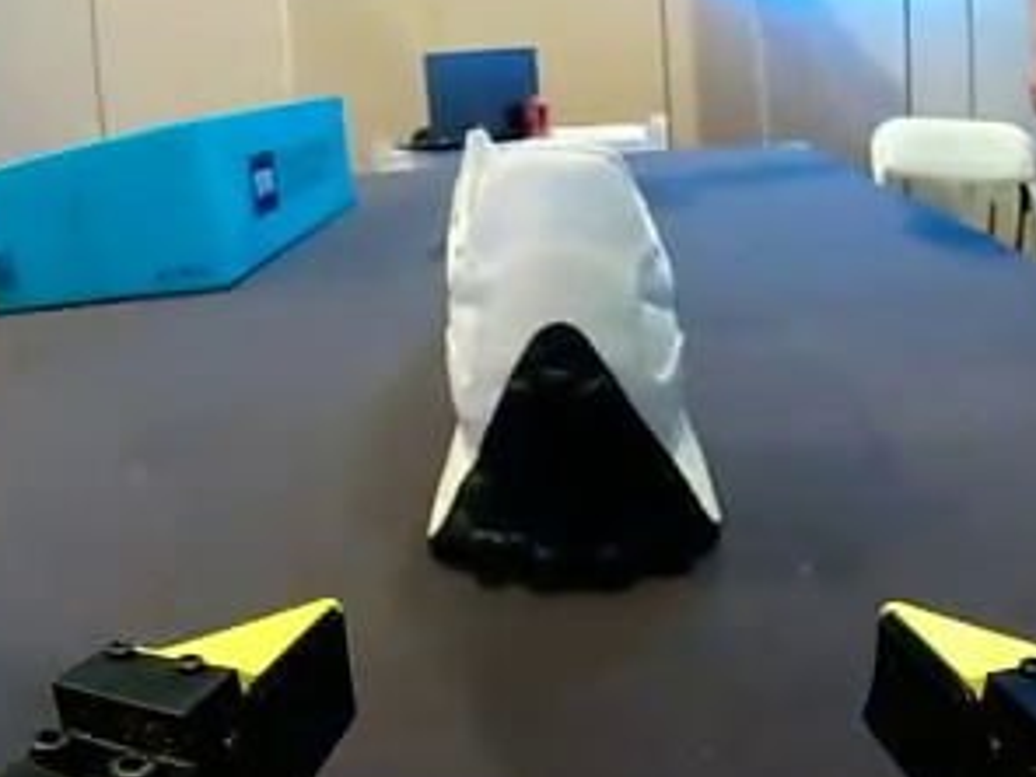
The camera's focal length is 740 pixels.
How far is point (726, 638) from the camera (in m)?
0.19
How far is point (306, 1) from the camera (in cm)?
255.3
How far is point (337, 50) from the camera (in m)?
2.60
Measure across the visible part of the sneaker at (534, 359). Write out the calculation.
True size ≈ 6.7 cm
Edge pixels: (444, 354), (682, 368)
Size in pixels = √((682 - 444)² + (368 - 354)²) = 238 px
